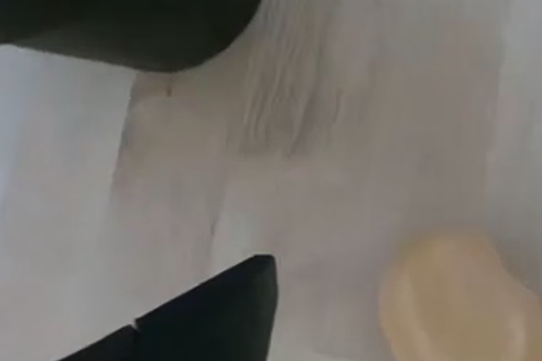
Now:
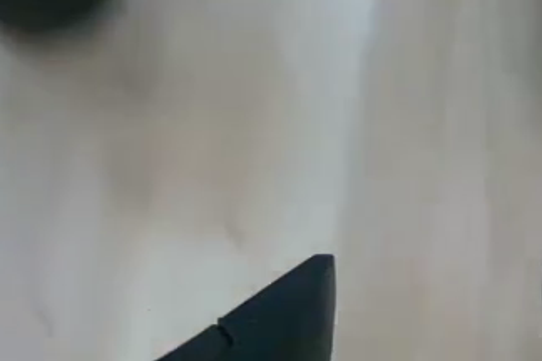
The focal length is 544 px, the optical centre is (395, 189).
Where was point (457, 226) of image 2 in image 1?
out of view
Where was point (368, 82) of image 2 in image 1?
out of view
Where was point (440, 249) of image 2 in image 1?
out of view
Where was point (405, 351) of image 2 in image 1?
out of view
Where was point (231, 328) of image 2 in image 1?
on the gripper
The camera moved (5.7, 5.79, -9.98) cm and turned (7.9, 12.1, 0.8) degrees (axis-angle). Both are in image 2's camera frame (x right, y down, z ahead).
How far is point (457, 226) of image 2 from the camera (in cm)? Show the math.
Same point in image 1: out of view, so can't triangulate
Depth ≈ 27.2 cm
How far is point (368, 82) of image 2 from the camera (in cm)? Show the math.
Same point in image 1: out of view, so can't triangulate
Depth ≈ 28.8 cm
